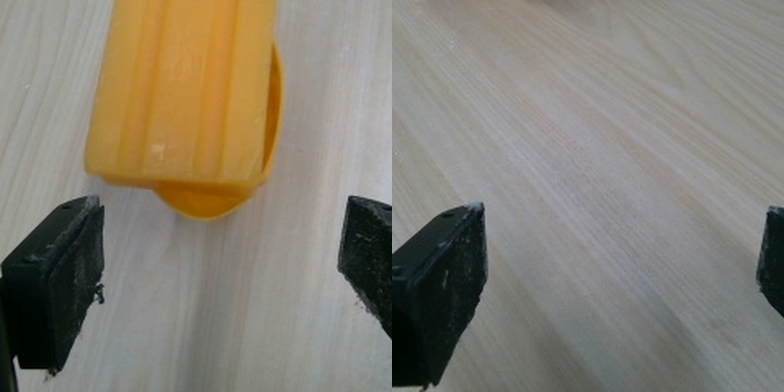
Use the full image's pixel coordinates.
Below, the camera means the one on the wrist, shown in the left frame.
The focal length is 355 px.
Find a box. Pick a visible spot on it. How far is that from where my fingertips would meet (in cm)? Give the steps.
Where the fingertips would meet: pixel (223, 216), depth ≈ 11.2 cm
Box: pixel (188, 90), depth ≈ 13.9 cm
Ahead = object depth - fingertip depth = 13.9 - 11.2 = 2.7 cm
Right of the fingertips ≈ -1.1 cm
Down from the fingertips ≈ -4.8 cm
Distance = sqrt(ahead^2 + right^2 + down^2) = sqrt(2.7^2 + (-1.1)^2 + (-4.8)^2) = 5.6 cm
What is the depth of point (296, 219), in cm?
20.6
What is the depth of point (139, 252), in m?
0.22
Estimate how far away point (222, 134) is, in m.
0.13
